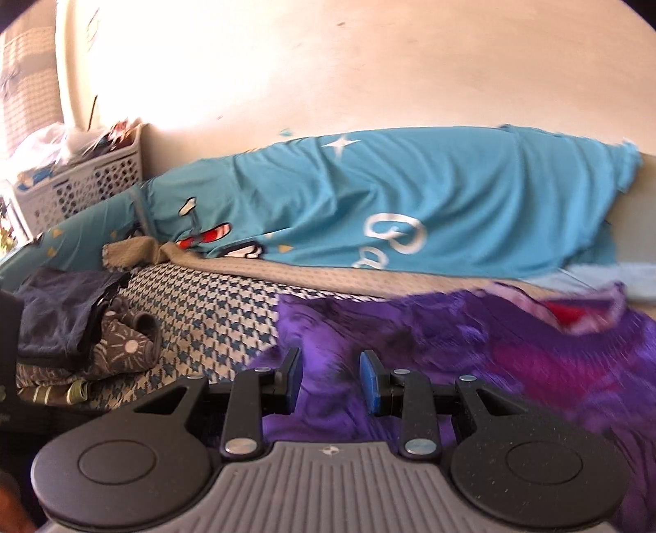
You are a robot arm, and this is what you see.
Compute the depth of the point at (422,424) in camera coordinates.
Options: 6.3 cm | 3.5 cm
6.3 cm
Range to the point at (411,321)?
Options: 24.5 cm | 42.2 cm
24.5 cm
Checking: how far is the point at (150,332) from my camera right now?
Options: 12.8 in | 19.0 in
12.8 in
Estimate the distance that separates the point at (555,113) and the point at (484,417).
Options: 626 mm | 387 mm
387 mm
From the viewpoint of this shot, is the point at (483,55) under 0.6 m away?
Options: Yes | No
Yes
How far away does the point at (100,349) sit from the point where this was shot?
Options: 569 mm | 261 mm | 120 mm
261 mm
